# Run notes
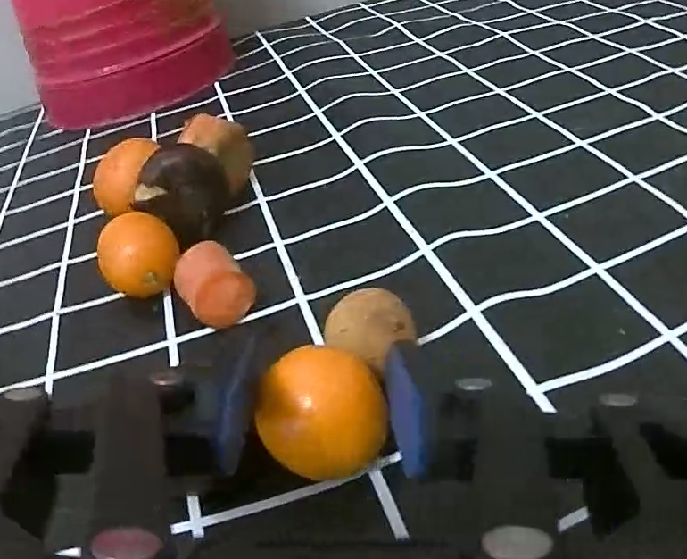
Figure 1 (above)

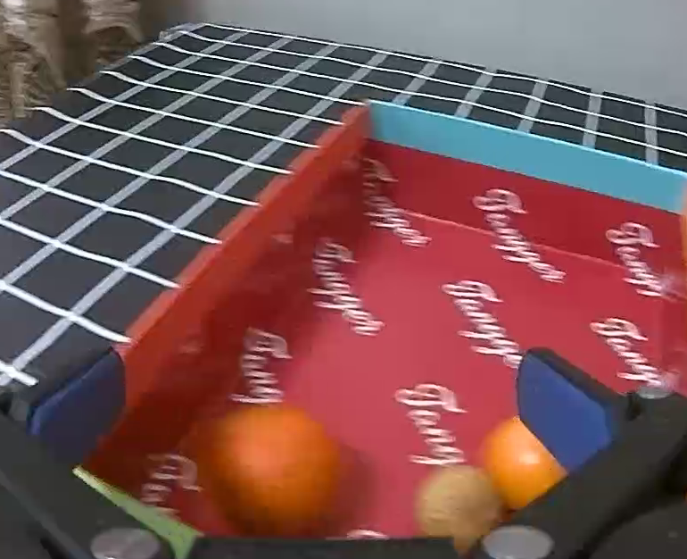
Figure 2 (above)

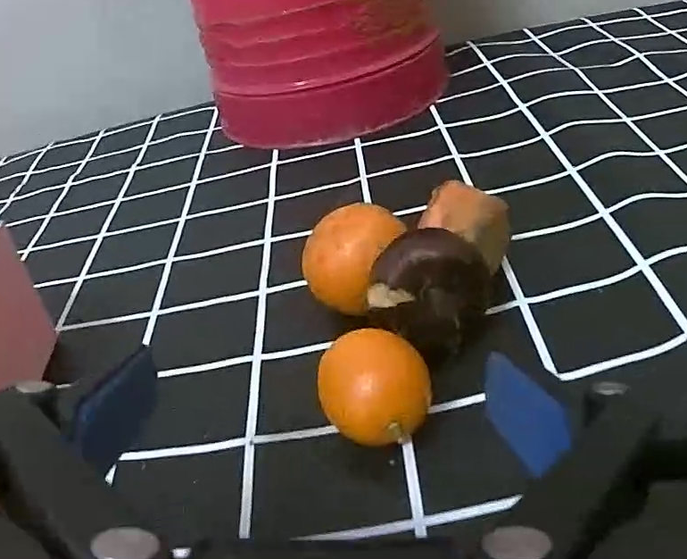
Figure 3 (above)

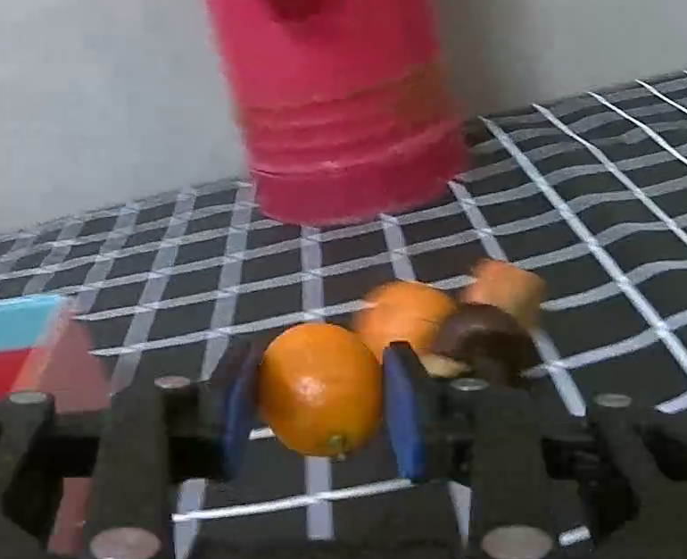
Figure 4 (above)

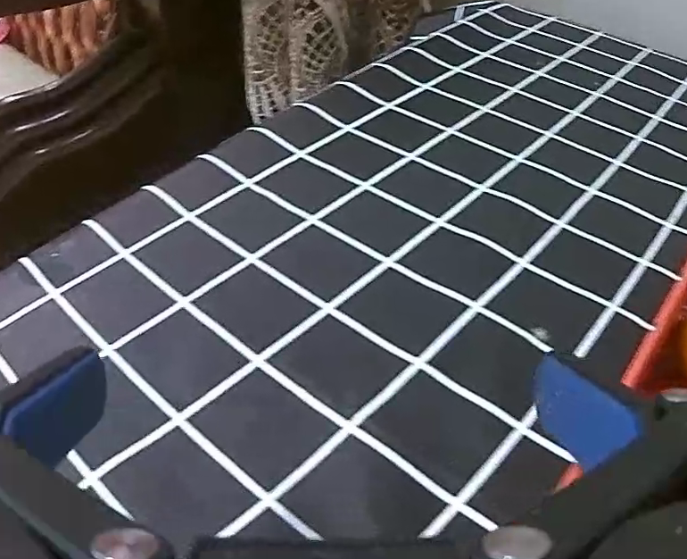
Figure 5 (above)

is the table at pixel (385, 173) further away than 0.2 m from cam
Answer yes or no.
Yes
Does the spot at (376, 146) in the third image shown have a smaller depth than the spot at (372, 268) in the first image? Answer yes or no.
No
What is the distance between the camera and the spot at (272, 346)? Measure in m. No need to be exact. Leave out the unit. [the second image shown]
0.26
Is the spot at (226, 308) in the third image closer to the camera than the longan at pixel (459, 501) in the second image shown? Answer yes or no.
No
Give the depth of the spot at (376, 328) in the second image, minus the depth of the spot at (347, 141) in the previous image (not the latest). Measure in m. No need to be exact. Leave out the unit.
-0.09
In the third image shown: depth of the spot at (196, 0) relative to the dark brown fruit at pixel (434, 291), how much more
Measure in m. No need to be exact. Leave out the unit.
0.15
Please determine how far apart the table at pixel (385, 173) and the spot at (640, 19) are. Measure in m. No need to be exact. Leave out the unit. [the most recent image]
0.33
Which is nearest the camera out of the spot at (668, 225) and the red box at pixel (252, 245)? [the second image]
red box at pixel (252, 245)
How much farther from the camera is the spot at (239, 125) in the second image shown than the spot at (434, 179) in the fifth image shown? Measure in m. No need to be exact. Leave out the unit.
0.08
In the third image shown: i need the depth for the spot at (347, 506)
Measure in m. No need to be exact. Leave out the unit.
0.17
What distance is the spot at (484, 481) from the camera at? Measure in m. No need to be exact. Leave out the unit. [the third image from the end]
0.17
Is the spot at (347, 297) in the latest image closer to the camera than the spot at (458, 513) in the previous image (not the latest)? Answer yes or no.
No
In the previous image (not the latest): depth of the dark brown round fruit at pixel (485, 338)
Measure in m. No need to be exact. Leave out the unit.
0.22
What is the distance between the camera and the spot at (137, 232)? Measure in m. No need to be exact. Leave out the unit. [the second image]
0.32
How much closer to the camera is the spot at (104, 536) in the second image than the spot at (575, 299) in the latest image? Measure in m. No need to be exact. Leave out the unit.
0.21
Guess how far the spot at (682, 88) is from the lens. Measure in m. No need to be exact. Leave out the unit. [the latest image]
0.43
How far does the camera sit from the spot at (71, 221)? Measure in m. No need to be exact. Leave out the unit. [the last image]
0.64
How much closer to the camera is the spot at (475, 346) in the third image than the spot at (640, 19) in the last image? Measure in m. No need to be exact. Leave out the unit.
0.30
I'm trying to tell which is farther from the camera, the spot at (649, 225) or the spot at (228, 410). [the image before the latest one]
spot at (649, 225)
